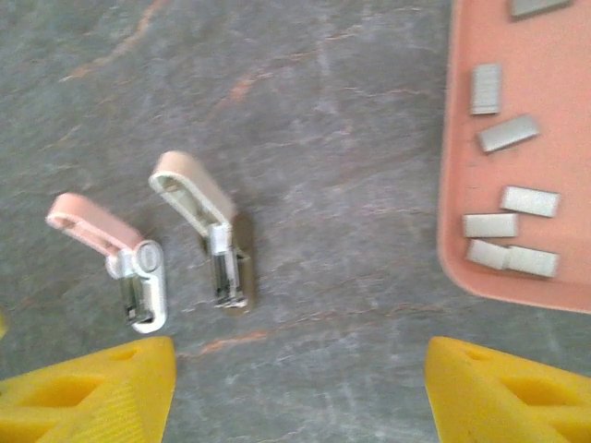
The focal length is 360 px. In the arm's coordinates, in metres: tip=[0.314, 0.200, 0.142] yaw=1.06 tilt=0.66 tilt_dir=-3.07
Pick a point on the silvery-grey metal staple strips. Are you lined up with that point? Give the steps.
Silvery-grey metal staple strips: pixel (508, 132)
Spot straight below the gripper: (385, 296)
Gap right in the image ≈ 0.065 m
Gap up in the image ≈ 0.087 m
Image right, in the arm's axes = (cos(yaw), sin(yaw)) = (cos(1.06), sin(1.06)) = (0.489, 0.872)
Image up, in the arm's axes = (-sin(yaw), cos(yaw)) = (-0.872, 0.489)
Move = gap right × image right + gap up × image up = 0.065 × (0.489, 0.872) + 0.087 × (-0.872, 0.489) = (-0.044, 0.099) m
Goal = tip + move = (0.314, 0.200) + (-0.044, 0.099) = (0.270, 0.299) m
Length of the move = √((-0.044)² + 0.099²) = 0.108 m
Lined up (within 0.02 m)? 0.108 ≥ 0.02, so no
